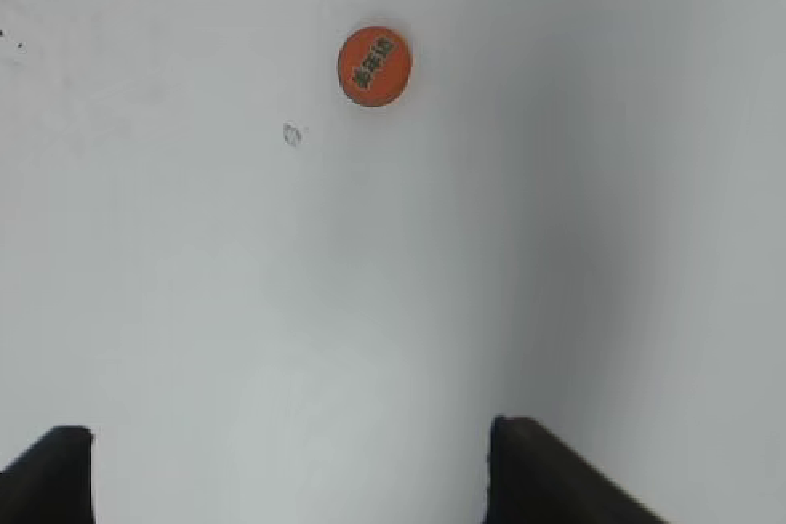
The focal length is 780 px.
The sideways correction needed to align the end effector with the orange label is 4cm right.
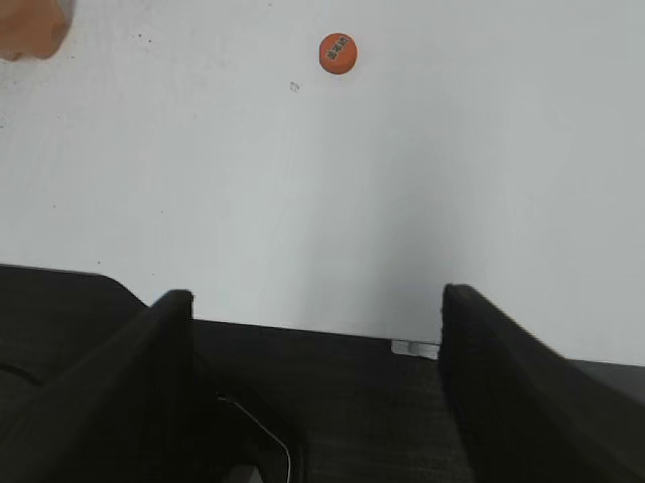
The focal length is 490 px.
The sideways correction needed to align the end effector with the bottle is 20cm left.
